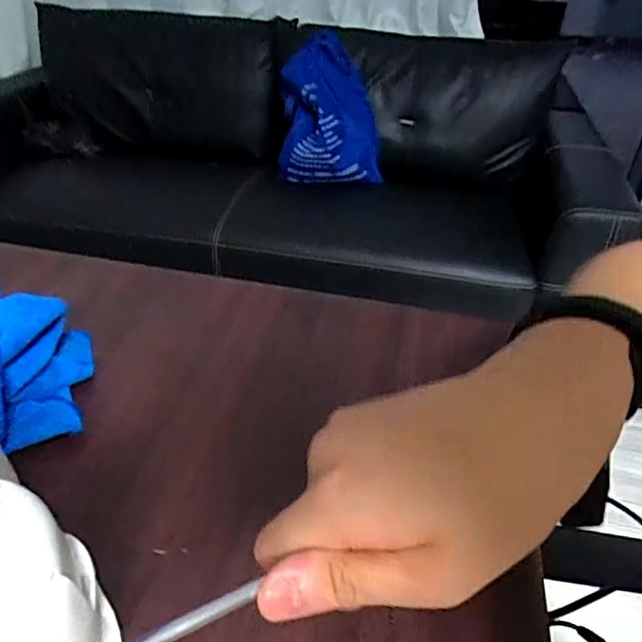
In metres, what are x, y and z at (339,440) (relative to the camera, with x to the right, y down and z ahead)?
(0.006, 0.040, 0.184)

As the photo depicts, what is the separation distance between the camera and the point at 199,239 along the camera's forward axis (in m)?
1.369

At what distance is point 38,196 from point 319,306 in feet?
3.841

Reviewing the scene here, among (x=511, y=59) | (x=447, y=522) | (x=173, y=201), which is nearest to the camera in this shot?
(x=447, y=522)

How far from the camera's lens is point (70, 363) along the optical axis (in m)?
0.444

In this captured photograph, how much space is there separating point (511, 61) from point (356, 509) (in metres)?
1.805

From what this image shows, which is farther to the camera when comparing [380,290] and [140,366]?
[380,290]

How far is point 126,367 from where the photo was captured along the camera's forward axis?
509 millimetres

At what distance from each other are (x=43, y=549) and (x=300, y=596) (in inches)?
2.95

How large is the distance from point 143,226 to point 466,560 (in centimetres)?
133.6

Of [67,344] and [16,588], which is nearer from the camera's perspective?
[16,588]

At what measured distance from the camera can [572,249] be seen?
4.092 ft

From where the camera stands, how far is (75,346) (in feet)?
1.514

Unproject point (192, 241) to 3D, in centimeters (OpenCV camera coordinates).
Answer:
(-32.3, -20.0, 137.8)

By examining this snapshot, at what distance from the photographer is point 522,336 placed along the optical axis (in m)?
0.245

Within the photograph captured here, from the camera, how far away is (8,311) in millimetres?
401

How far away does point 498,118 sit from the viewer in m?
1.823

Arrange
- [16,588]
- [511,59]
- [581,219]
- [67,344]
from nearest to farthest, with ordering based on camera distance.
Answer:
[16,588] < [67,344] < [581,219] < [511,59]

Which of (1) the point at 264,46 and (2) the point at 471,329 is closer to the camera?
(2) the point at 471,329

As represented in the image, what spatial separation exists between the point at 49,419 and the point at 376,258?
40.25 inches

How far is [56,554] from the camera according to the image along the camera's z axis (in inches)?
5.45

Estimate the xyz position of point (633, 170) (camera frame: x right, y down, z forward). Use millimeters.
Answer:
(1324, -637, 2324)

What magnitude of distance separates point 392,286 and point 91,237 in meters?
0.806
